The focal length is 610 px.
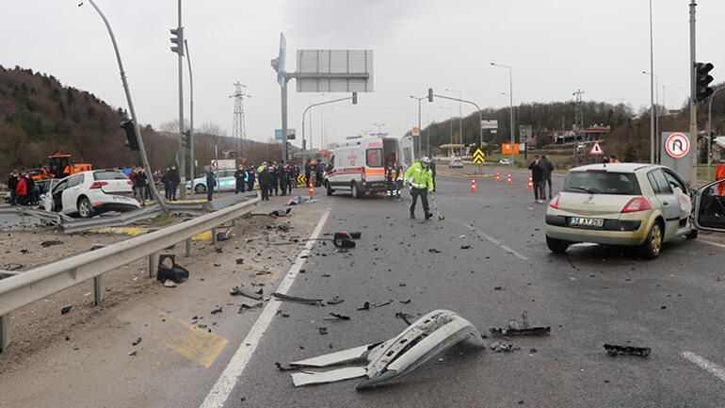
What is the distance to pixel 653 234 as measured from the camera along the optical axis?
9281mm

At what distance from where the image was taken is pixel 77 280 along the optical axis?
591 cm

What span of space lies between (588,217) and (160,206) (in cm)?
1192

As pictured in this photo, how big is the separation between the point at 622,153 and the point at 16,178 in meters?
59.8

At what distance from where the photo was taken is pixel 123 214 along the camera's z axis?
15.2 meters

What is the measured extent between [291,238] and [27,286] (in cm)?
814

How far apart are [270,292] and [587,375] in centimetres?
421

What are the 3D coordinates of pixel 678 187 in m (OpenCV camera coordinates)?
(5.53, -0.28, 10.66)

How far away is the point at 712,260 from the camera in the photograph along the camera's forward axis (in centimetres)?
922

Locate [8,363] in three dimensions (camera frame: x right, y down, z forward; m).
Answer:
(-2.83, 1.27, 4.86)

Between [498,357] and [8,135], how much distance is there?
7150 centimetres

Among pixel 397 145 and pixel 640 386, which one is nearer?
pixel 640 386

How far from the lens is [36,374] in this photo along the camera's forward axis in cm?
462

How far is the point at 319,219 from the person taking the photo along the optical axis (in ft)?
57.9

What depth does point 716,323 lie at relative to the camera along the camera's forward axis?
18.6 ft

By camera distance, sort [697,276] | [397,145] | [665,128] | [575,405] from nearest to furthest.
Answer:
[575,405]
[697,276]
[397,145]
[665,128]

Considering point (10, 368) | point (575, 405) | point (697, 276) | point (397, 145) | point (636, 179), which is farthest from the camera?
point (397, 145)

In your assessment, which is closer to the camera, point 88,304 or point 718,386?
point 718,386

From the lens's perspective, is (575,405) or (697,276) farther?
(697,276)

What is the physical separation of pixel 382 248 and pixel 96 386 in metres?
7.36

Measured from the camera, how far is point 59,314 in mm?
6504

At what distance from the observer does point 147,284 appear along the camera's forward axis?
8.06 meters

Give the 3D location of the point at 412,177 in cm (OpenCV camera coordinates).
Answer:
(138, -72, 1672)
